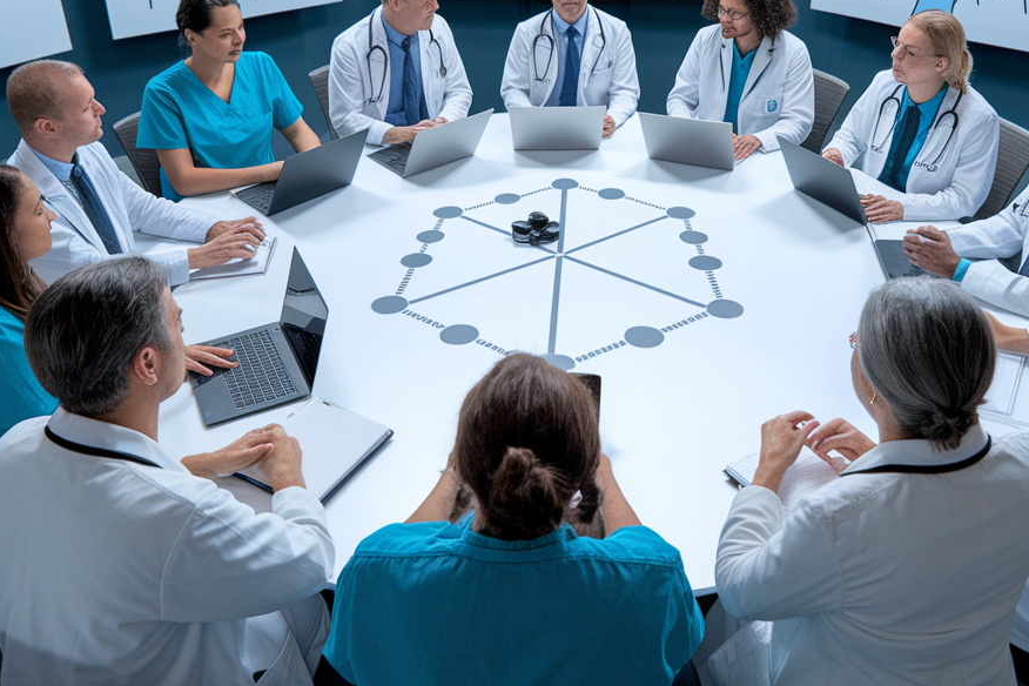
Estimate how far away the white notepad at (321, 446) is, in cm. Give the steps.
Edge pixels: (236, 474), (392, 431)
Real span ≈ 33.6 cm
Span in pixels = √((392 - 236)² + (474 - 431)²) = 162 px
Focal length ≈ 850 px
Distance from the camera = focal length × real span / span in pixels = 850 × 33.6 / 162 = 176.3 cm
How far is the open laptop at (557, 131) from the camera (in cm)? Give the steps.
Edge pixels: (510, 128), (602, 127)
Real span ≈ 34.9 cm
Span in pixels = √((602 - 510)² + (128 - 127)²) = 92 px
Distance from the camera = focal length × real span / span in pixels = 850 × 34.9 / 92 = 322.4 cm
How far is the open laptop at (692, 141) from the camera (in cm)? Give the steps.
Edge pixels: (643, 136), (733, 146)
Real span ≈ 32.9 cm
Span in pixels = √((733 - 643)² + (146 - 136)²) = 91 px
Distance from the camera = focal length × real span / span in pixels = 850 × 32.9 / 91 = 307.3 cm
